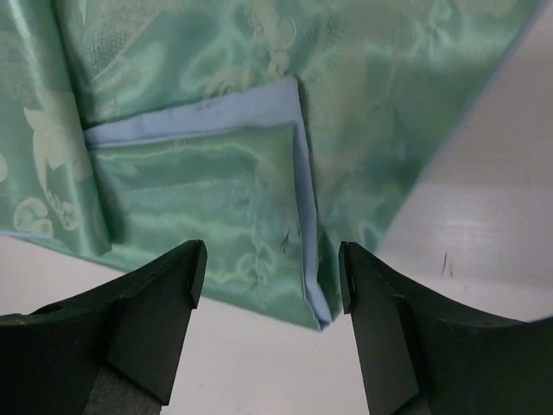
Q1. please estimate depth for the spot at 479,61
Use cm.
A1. 13.6 centimeters

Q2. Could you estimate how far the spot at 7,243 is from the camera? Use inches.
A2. 11.1 inches

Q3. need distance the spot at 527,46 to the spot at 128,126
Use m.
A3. 0.194 meters

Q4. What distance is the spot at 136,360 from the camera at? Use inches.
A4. 3.5 inches

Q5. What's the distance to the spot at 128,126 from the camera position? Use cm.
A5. 19.3 centimeters

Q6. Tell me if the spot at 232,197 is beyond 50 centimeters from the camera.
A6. no

